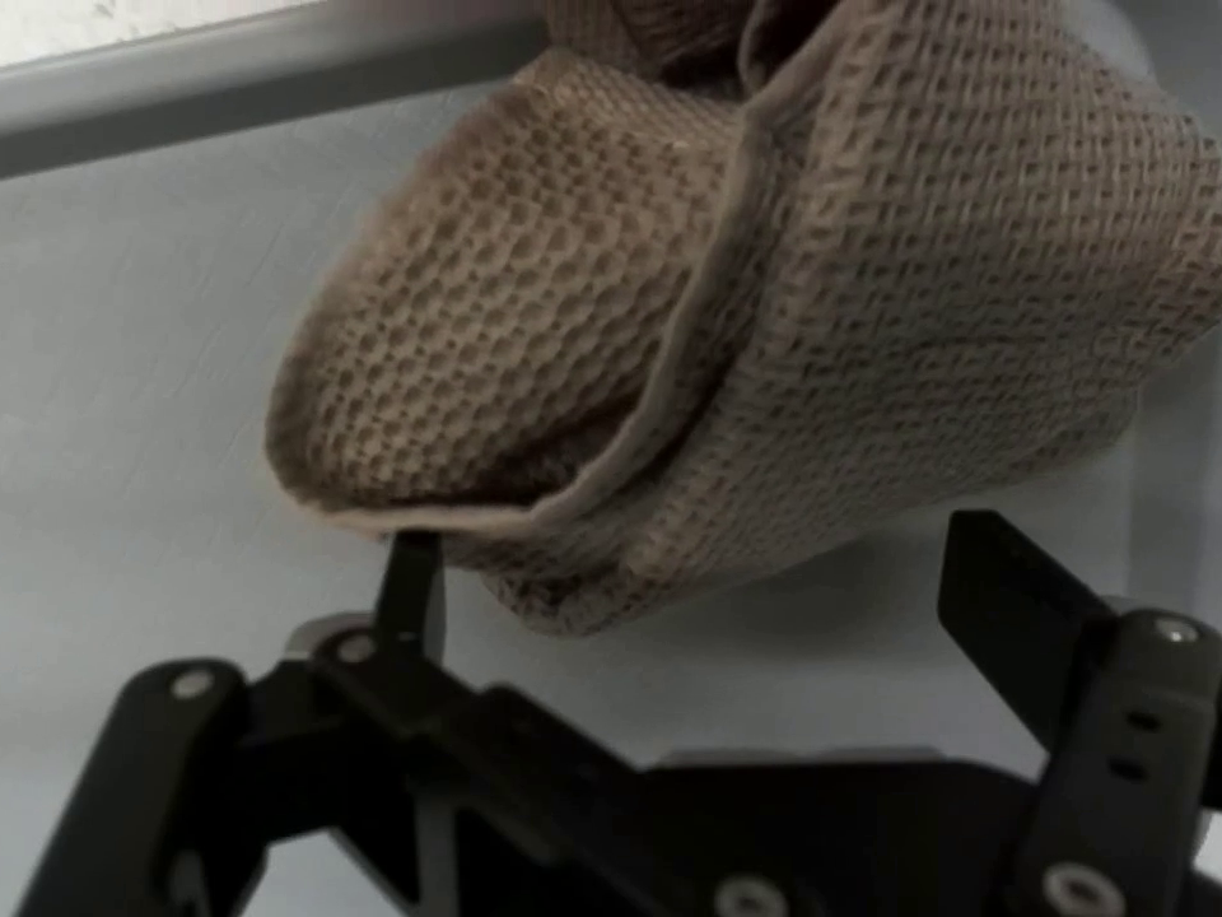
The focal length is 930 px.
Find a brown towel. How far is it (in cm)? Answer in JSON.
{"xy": [791, 271], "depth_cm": 13.2}
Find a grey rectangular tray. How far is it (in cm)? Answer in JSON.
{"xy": [15, 250], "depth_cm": 20.7}
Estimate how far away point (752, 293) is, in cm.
13.6
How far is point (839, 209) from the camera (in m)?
0.127
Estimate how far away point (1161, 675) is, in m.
0.102
